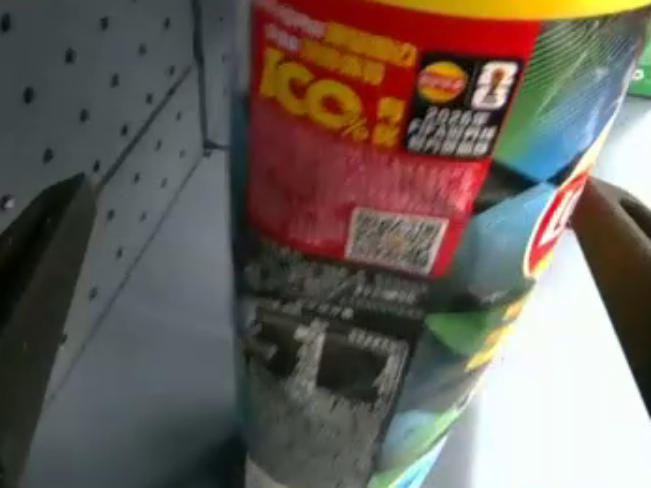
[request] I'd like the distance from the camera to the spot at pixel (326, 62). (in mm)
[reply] 81 mm
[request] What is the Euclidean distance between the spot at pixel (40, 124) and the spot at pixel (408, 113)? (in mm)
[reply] 155 mm
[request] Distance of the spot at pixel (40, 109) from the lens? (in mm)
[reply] 193 mm
